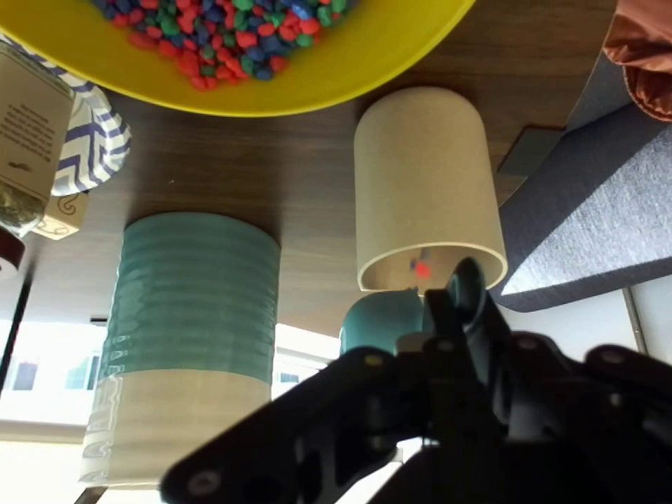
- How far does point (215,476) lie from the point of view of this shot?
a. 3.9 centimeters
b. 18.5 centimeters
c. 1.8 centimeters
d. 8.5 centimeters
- d
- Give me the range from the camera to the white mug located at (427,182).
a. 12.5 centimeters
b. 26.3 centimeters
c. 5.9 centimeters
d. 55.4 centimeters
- b
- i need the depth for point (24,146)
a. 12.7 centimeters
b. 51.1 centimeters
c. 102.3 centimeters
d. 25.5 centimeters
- d
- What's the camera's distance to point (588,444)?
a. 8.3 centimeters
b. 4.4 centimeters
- a
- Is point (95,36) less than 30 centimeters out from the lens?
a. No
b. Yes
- b
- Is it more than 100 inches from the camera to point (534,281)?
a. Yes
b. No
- b
